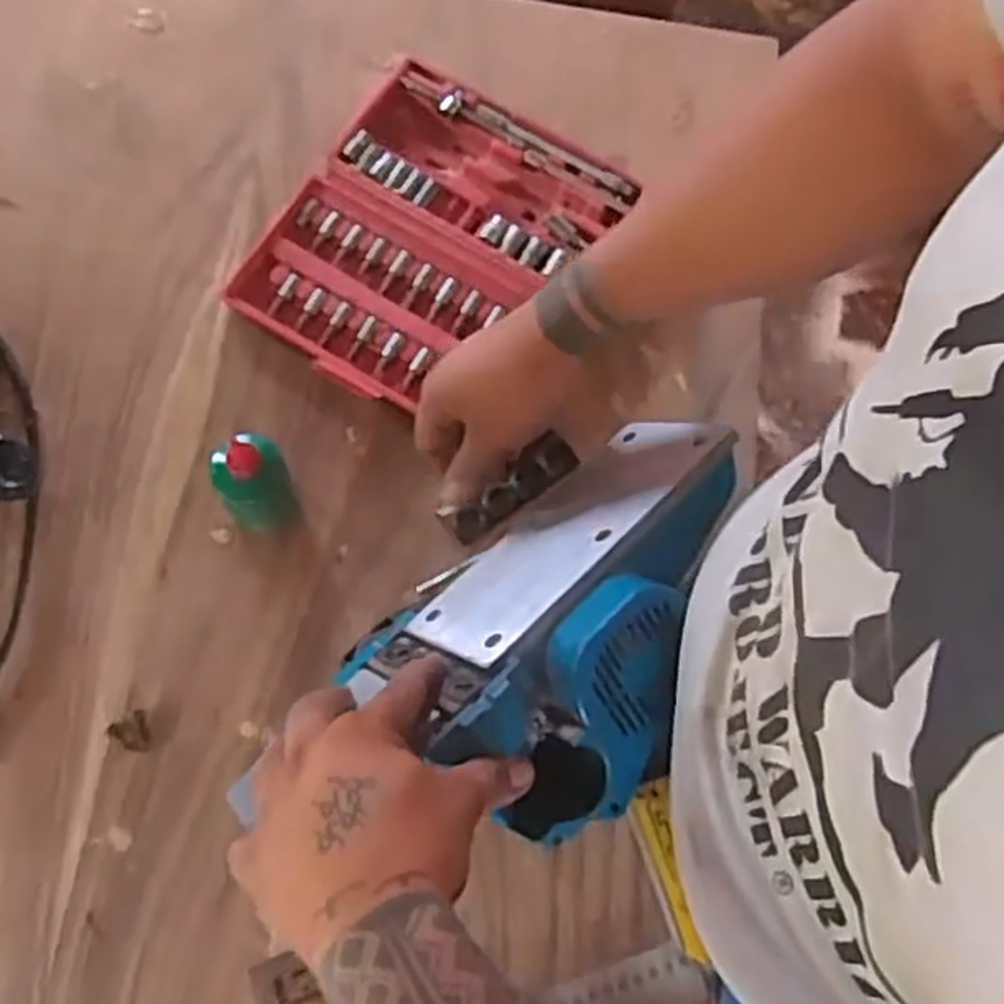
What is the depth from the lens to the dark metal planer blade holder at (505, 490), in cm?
72.1
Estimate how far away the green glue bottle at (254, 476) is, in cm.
66.4
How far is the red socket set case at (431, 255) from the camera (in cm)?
76.9
